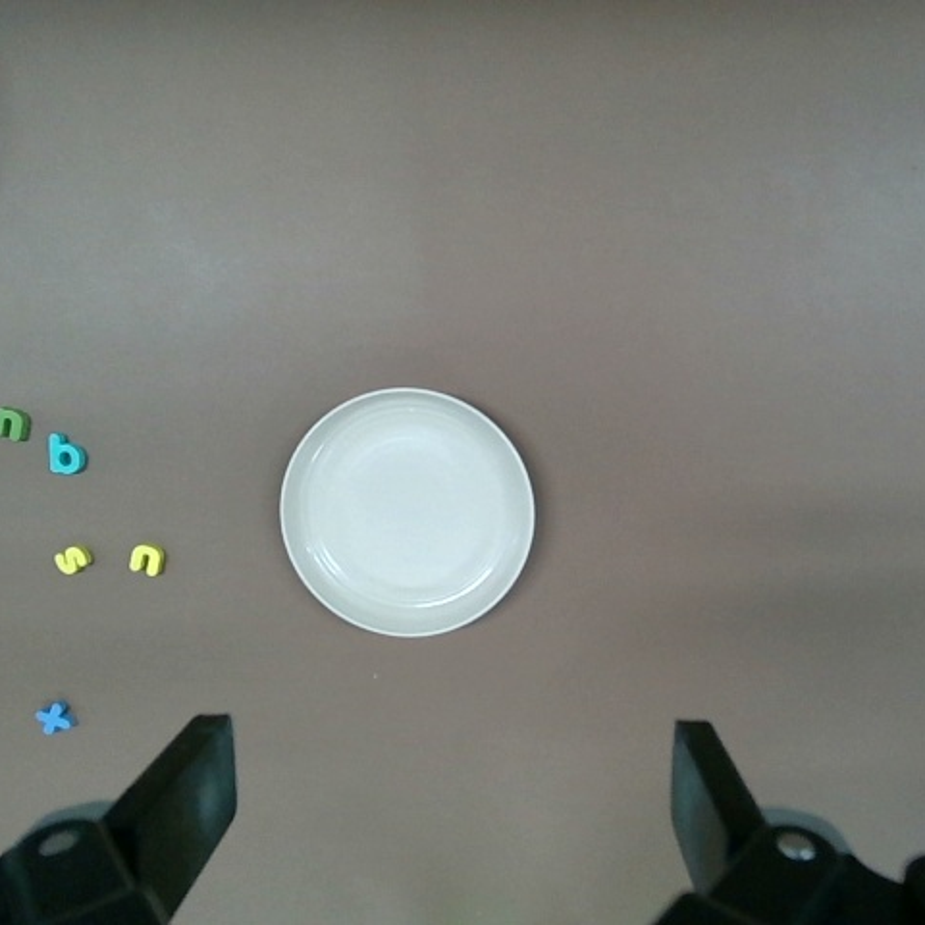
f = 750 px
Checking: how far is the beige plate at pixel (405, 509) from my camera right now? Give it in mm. Approximately 601 mm
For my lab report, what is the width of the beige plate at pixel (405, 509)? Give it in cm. Approximately 20.0 cm
